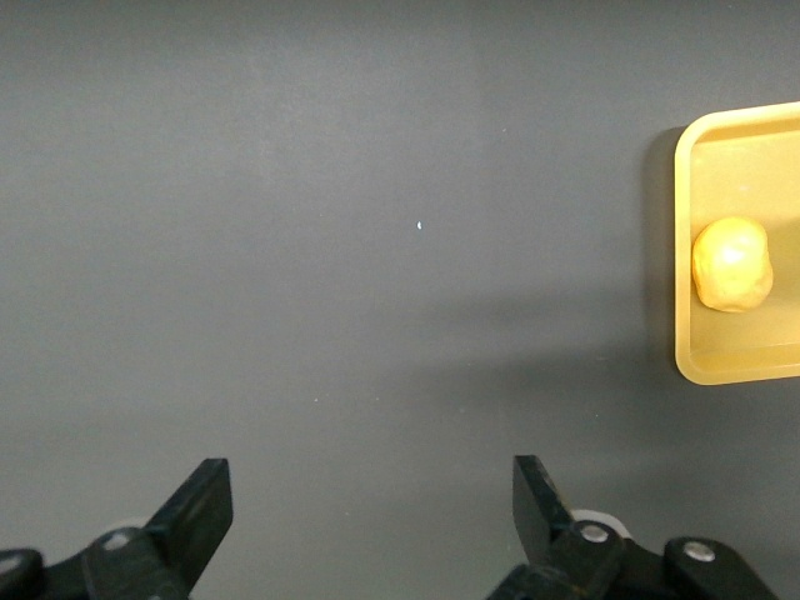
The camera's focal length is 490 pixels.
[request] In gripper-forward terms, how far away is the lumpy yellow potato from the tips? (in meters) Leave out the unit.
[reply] 0.28
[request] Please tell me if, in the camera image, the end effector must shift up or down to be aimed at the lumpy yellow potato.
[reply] up
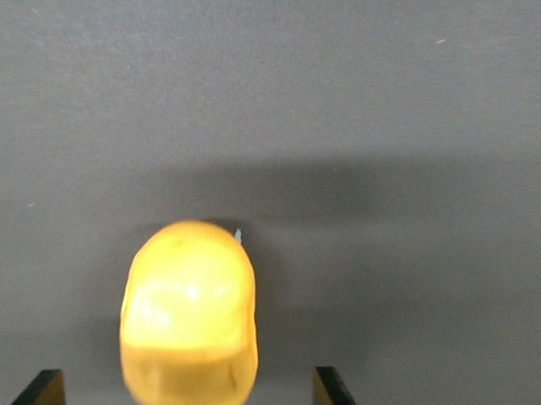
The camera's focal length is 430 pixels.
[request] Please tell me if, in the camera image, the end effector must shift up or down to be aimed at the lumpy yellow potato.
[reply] up
